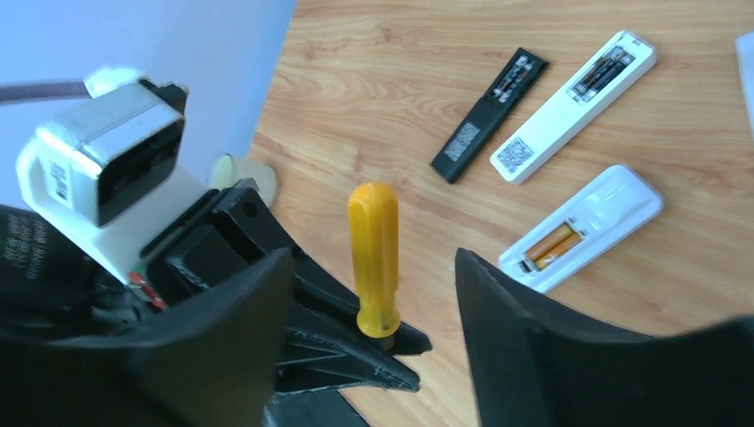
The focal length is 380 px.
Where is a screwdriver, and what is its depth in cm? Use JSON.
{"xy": [372, 200], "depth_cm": 12.6}
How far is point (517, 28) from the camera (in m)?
0.395
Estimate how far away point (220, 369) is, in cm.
8.0
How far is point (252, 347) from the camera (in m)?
0.100
